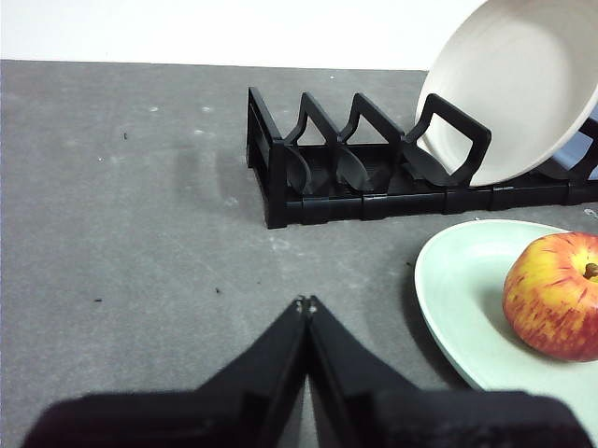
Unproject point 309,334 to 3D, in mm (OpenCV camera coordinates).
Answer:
(1, 28, 108)

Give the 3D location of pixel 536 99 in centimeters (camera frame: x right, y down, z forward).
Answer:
(20.6, -11.2, 38.1)

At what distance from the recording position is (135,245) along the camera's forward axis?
1.037ft

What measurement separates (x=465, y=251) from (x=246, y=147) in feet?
0.795

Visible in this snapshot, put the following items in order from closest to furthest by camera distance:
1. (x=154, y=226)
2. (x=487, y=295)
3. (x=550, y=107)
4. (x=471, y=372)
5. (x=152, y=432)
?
(x=152, y=432) < (x=471, y=372) < (x=487, y=295) < (x=154, y=226) < (x=550, y=107)

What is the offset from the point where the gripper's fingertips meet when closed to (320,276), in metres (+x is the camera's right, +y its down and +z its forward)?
(0.010, 0.011, 0.177)

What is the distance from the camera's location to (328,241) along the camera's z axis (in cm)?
34.5

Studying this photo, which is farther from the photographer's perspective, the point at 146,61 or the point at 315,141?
the point at 146,61

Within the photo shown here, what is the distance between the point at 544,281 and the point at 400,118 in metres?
0.402

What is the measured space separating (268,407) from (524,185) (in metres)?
0.411

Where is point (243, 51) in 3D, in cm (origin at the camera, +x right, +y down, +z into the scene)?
(-10.5, -29.1, 71.5)

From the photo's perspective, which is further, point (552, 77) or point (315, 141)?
point (315, 141)

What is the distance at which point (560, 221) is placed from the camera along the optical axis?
0.406 metres

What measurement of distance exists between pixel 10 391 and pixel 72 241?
122 millimetres

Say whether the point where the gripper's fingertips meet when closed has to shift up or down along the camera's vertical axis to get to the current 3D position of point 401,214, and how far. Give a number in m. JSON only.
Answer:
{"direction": "up", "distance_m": 0.036}

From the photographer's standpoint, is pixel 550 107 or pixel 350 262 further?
pixel 550 107

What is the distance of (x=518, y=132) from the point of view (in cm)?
38.8

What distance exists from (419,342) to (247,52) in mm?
603

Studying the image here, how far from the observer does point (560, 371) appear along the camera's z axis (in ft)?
0.839

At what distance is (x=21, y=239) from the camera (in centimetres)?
30.9

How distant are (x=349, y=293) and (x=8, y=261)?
234 mm

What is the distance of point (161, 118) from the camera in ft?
1.665

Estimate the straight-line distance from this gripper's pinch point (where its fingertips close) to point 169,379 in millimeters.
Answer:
136

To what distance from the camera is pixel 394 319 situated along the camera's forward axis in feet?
0.930

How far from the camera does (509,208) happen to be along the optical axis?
1.363 ft

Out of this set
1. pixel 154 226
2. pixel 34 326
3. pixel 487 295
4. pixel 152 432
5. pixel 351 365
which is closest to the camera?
pixel 152 432

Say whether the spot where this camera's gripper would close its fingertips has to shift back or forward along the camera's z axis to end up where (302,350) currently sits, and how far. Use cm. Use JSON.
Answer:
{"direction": "back", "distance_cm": 2.3}
